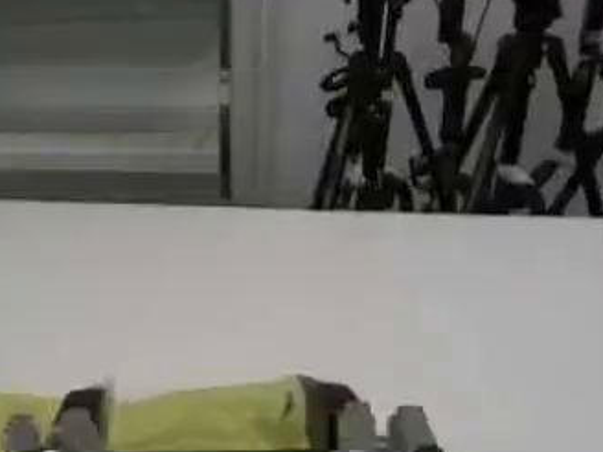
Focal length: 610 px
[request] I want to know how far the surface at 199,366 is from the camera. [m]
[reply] 0.376
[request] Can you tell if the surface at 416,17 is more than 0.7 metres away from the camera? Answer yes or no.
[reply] Yes
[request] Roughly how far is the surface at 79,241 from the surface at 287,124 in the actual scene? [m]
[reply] 1.053
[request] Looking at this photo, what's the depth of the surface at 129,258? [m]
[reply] 0.519
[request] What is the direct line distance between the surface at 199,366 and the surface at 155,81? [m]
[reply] 1.149
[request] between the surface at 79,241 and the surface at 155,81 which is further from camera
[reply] surface at 155,81
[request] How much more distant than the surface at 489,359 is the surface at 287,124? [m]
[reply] 1.152
